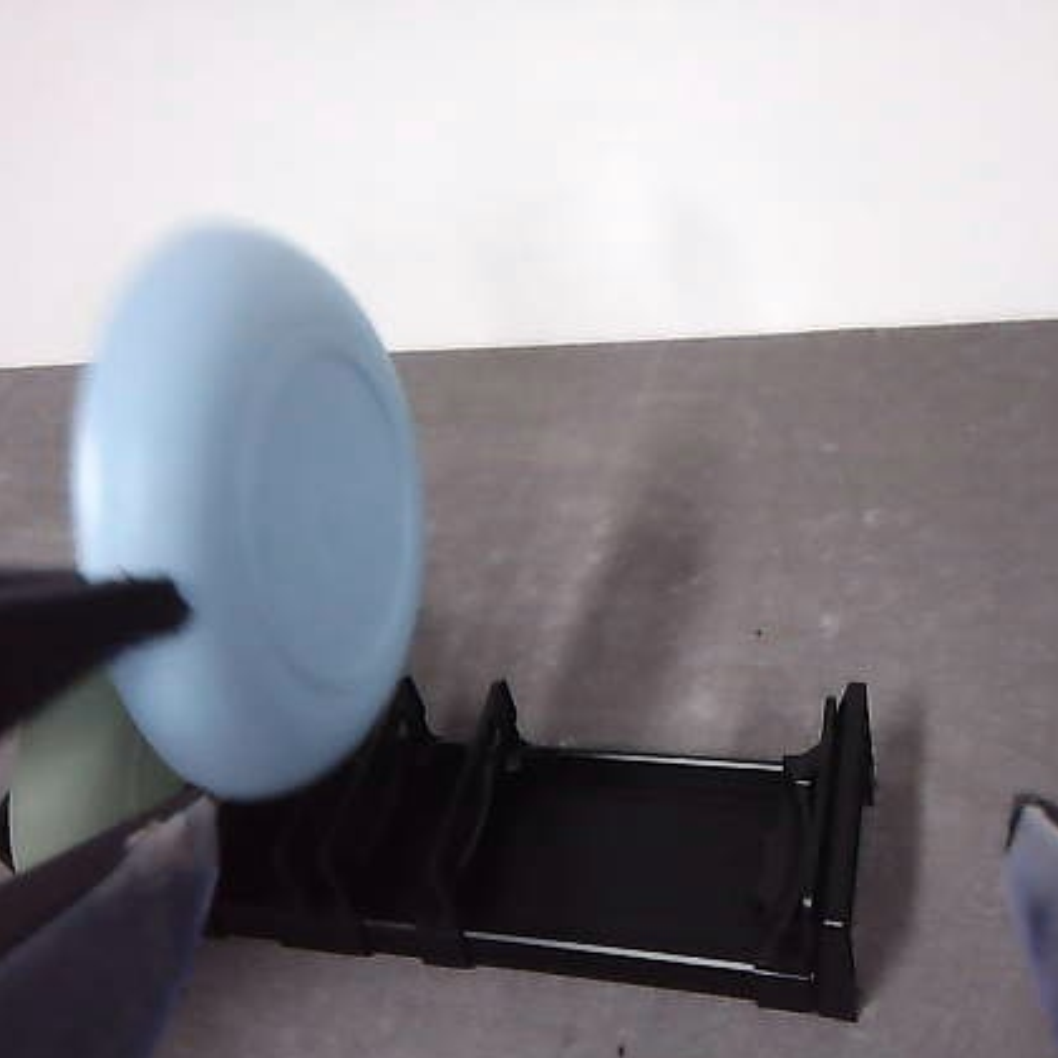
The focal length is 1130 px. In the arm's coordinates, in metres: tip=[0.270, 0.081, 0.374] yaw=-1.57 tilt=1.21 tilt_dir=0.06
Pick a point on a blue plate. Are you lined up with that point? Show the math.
Blue plate: pixel (240, 447)
Spot straight below the gripper: below the image
Gap right in the image ≈ -0.134 m
Gap up in the image ≈ 0.222 m
Image right, in the arm's axes = (cos(yaw), sin(yaw)) = (cos(-1.57), sin(-1.57)) = (0.001, -1.000)
Image up, in the arm's axes = (-sin(yaw), cos(yaw)) = (1.000, 0.001)
Move = gap right × image right + gap up × image up = -0.134 × (0.001, -1.000) + 0.222 × (1.000, 0.001) = (0.222, 0.134) m
Target = tip + move = (0.270, 0.081) + (0.222, 0.134) = (0.492, 0.215) m
Distance to move = √(0.222² + 0.134²) = 0.259 m
Lined up (within 0.02 m)? 0.259 ≥ 0.02, so no
